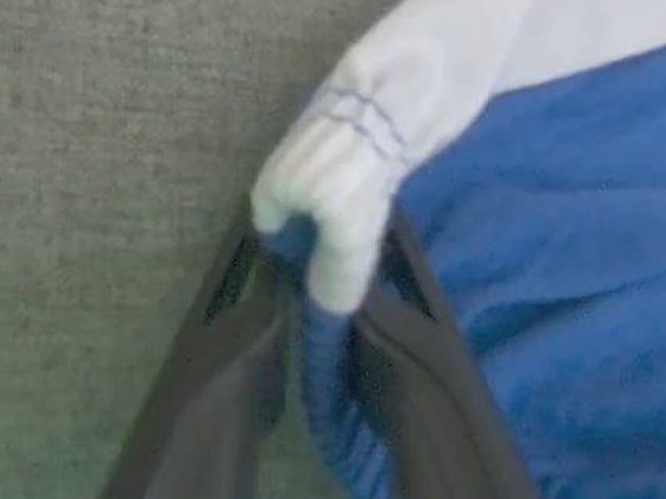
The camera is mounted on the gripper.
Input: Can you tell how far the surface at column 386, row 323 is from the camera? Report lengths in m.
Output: Approx. 0.082 meters.
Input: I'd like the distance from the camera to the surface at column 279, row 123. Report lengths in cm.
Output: Approx. 10.4 centimeters.
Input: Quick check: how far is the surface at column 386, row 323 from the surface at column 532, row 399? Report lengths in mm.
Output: Approx. 43 millimeters.
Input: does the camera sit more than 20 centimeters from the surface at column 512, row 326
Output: No.
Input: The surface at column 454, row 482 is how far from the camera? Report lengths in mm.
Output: Approx. 68 millimeters.
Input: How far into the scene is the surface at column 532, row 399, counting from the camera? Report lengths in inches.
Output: Approx. 4.6 inches.
